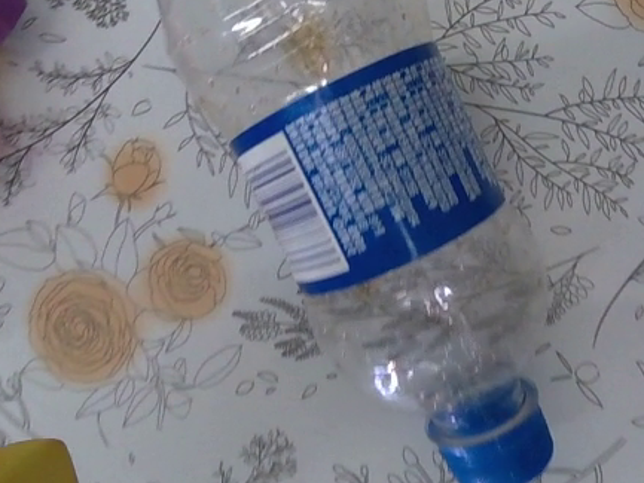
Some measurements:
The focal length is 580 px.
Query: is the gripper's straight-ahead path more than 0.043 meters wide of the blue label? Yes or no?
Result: no
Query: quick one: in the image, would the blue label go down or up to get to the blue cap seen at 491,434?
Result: down
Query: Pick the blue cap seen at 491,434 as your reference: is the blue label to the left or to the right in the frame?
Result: left
